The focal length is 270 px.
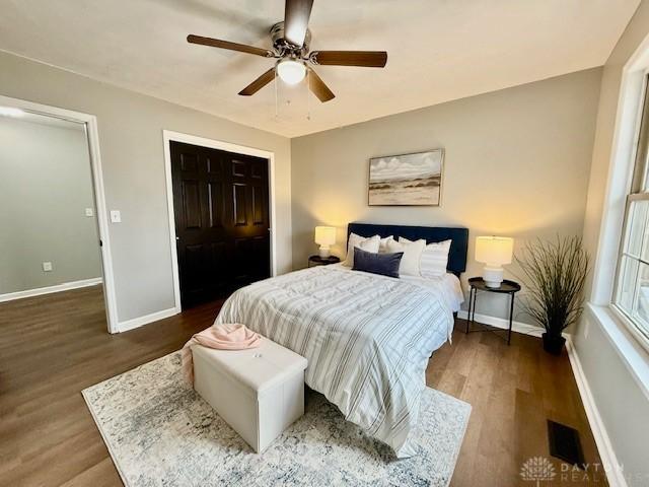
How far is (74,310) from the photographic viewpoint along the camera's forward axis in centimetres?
329

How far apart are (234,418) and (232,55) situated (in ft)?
8.21

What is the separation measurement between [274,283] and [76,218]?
3.98 m

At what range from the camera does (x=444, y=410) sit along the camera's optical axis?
170 centimetres

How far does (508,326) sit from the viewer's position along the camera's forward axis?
278cm

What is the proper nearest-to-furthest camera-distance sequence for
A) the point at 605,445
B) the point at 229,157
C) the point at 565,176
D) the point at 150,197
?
the point at 605,445 → the point at 565,176 → the point at 150,197 → the point at 229,157

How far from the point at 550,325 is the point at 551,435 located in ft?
3.78

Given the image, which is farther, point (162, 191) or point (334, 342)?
point (162, 191)

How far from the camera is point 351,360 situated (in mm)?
1476

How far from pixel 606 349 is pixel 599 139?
1642 millimetres

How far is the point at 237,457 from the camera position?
4.52 feet

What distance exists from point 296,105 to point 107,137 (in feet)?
6.27

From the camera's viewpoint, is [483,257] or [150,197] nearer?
[483,257]

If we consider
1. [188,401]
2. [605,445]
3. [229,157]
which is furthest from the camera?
[229,157]

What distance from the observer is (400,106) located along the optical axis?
3.05 meters

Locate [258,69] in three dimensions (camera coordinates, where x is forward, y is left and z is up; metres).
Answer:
(2.28, 0.57, 1.48)

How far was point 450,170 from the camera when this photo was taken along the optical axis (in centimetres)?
300

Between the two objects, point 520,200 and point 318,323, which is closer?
point 318,323

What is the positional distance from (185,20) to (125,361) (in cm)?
259

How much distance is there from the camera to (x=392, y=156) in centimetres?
336

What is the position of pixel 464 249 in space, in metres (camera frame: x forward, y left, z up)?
(2.94, -1.54, -0.06)

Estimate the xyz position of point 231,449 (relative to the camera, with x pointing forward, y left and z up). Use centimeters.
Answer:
(142, 49, -109)

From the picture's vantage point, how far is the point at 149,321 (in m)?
3.00
